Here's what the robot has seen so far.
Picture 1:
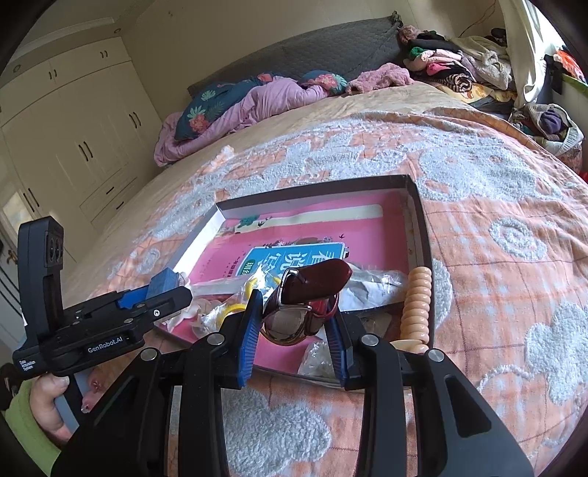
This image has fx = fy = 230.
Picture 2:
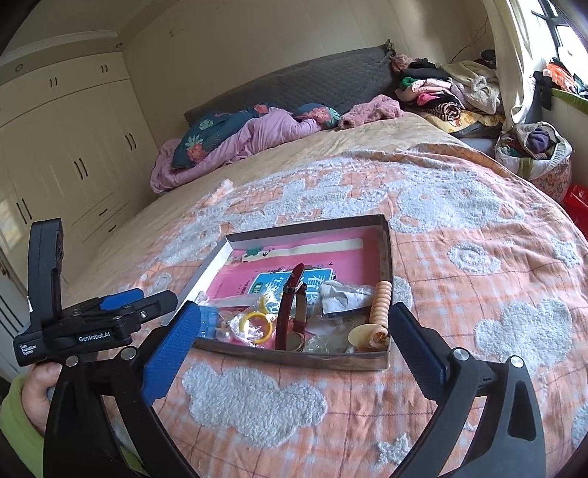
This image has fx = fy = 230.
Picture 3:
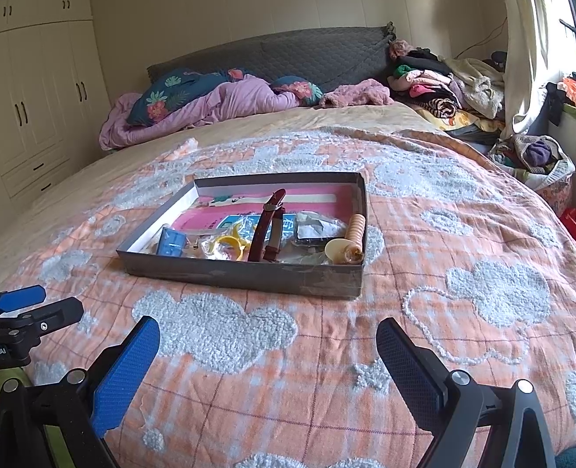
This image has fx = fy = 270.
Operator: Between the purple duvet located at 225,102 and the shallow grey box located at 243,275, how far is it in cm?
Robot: 148.3
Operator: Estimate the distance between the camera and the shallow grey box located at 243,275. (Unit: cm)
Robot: 26.3
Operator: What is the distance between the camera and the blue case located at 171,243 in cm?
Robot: 29.9
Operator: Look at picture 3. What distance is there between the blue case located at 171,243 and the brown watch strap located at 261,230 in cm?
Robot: 11.4
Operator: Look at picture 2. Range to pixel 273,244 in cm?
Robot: 42.7
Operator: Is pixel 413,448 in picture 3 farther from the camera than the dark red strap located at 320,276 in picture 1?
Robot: Yep.
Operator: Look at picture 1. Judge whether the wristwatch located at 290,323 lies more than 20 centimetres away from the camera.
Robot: Nope.
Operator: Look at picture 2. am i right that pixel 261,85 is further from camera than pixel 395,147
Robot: Yep.
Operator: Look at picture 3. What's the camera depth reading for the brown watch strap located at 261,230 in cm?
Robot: 27.4
